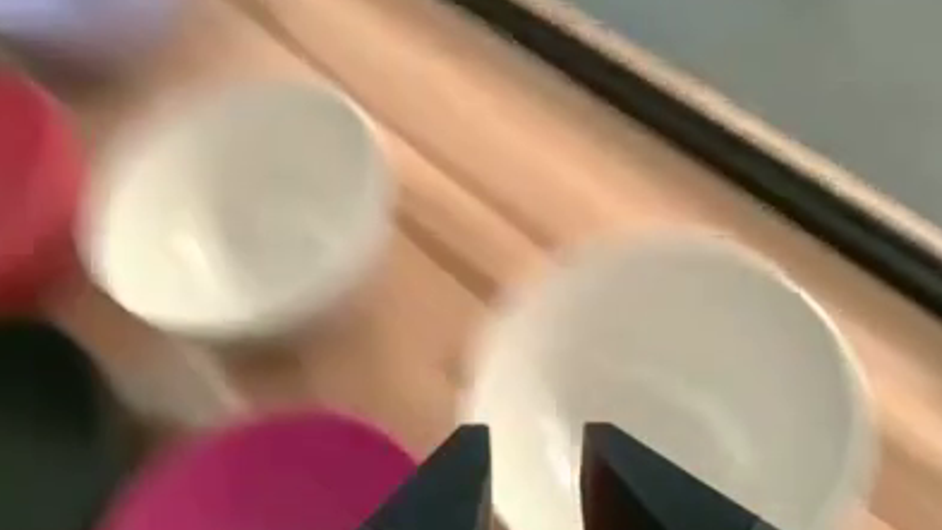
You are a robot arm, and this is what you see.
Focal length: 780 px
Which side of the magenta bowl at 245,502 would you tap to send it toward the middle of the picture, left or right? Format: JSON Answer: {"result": "left"}
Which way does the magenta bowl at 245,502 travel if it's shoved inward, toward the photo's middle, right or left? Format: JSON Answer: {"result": "right"}
